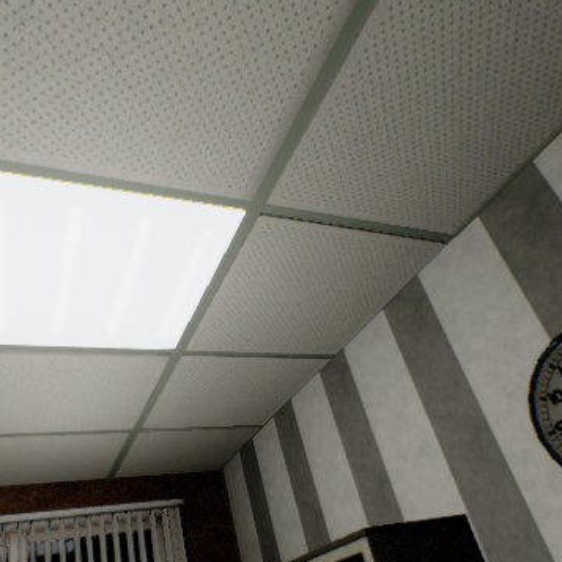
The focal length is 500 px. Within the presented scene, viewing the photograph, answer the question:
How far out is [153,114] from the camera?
1514 mm

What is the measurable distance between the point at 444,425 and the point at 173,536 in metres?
2.57

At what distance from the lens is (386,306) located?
2.74 m

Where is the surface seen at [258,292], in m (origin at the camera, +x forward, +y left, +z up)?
(2.32, 0.11, -0.06)

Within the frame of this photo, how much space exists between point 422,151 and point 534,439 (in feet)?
3.74

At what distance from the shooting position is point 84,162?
156cm

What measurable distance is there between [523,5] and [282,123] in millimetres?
702

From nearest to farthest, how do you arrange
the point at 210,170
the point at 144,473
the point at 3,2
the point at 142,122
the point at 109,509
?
the point at 3,2 → the point at 142,122 → the point at 210,170 → the point at 109,509 → the point at 144,473

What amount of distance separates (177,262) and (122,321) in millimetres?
449

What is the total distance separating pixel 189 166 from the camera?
1.69 m

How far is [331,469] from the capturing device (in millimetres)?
2955

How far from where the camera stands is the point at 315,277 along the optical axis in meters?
2.35

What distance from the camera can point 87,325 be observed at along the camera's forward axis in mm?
2173

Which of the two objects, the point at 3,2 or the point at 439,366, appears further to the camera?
the point at 439,366

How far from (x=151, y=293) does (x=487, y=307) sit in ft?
4.61

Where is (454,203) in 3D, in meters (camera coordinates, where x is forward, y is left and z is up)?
(2.20, -0.68, 0.29)

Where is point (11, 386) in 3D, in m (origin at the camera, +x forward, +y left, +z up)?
(2.40, 1.39, -0.54)

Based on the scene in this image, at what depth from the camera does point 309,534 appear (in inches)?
121

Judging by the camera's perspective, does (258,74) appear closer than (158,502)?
Yes

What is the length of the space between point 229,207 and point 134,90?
0.55 meters

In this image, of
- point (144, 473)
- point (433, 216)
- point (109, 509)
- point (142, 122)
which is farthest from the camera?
point (144, 473)

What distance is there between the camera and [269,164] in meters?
1.78

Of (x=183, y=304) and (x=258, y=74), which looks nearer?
(x=258, y=74)
